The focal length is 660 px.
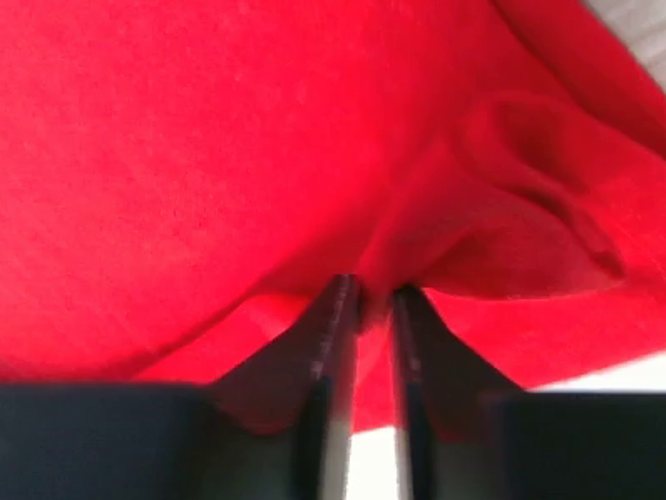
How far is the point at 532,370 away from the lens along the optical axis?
189 mm

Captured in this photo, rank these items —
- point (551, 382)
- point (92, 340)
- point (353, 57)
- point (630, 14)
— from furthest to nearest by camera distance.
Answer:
point (92, 340), point (551, 382), point (353, 57), point (630, 14)

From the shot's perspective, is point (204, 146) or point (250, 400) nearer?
point (250, 400)

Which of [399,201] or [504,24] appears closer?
[504,24]

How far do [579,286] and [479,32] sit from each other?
65 millimetres

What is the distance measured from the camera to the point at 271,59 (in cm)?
16.4

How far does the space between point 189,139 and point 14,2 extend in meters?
0.07

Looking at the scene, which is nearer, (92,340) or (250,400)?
(250,400)

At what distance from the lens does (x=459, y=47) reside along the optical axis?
13.5cm

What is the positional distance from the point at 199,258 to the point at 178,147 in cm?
5.2

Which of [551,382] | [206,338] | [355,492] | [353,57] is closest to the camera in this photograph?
[353,57]

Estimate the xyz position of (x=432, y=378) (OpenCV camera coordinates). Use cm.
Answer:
(1.4, 1.7, 9.0)

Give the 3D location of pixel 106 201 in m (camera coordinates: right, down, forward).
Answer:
(-0.085, -0.019, 0.252)

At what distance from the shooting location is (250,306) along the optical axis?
25.6 centimetres

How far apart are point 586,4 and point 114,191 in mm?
182

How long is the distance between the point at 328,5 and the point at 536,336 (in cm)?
10.3

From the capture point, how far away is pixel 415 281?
0.525ft

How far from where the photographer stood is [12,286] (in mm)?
360

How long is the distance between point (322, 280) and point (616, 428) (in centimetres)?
18.6

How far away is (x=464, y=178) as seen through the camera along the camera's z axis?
149 millimetres

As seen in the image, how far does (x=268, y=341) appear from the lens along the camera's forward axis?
102 mm

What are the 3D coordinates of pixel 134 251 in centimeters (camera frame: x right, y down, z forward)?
(-7.8, 0.0, 26.7)

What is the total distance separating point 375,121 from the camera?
0.16 m
